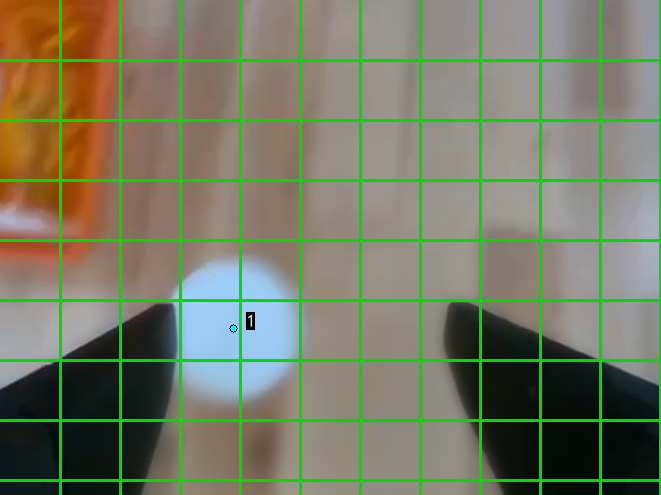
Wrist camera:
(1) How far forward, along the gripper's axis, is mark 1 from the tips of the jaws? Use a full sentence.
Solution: To be level with mark 1, the gripper must still advance 1.9 inches.
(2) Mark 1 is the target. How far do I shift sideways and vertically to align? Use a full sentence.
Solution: To line the gripper up with mark 1, it should move 0.9 inches left and 1.1 inches down.
